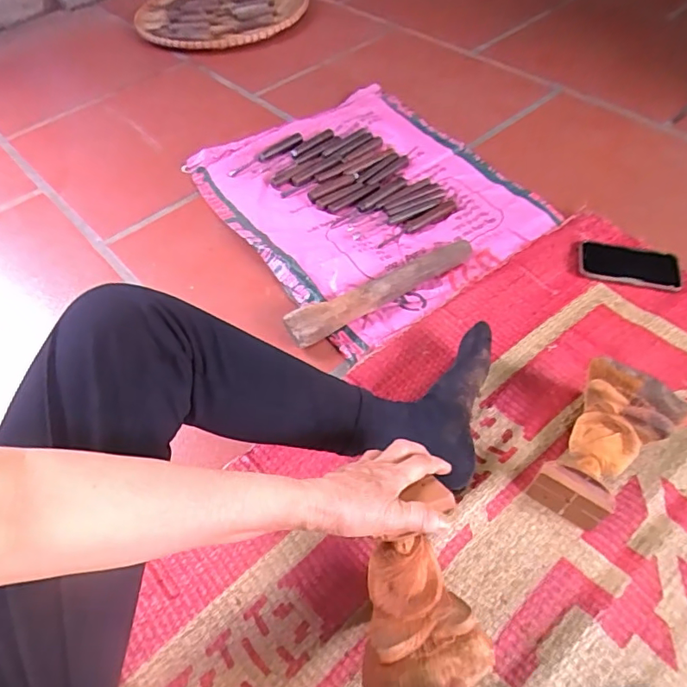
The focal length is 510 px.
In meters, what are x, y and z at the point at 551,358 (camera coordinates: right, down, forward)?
(0.283, 0.021, 0.688)

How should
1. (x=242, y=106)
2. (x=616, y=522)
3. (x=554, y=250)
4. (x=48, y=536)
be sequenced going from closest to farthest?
1. (x=48, y=536)
2. (x=616, y=522)
3. (x=554, y=250)
4. (x=242, y=106)

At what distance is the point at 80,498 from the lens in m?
0.316

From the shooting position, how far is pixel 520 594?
0.539 meters

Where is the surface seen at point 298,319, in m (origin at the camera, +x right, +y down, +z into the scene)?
(-0.065, -0.034, 0.726)

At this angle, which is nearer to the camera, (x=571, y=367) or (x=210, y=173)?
(x=571, y=367)

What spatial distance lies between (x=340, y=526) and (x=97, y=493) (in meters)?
0.175

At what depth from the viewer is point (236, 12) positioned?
4.380 feet

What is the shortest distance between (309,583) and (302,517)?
21.8 centimetres

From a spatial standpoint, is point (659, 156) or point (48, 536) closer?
point (48, 536)

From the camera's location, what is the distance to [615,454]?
22.46 inches

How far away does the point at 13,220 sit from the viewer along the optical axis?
95.4cm

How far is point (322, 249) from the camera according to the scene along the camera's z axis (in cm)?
84.0

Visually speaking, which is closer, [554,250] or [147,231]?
[554,250]

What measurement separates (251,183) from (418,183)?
1.062 feet

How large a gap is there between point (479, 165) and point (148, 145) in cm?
68.1

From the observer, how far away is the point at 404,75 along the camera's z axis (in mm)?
1111

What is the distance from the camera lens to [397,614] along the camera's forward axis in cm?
46.4

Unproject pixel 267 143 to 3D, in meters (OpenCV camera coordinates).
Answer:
(-0.156, -0.409, 1.036)

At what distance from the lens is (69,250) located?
0.906 m

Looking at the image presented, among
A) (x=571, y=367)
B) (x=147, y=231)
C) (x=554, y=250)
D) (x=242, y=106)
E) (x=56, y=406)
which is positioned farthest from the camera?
(x=242, y=106)

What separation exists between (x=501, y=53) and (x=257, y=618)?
47.86 inches

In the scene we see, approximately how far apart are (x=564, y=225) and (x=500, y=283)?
0.564 ft
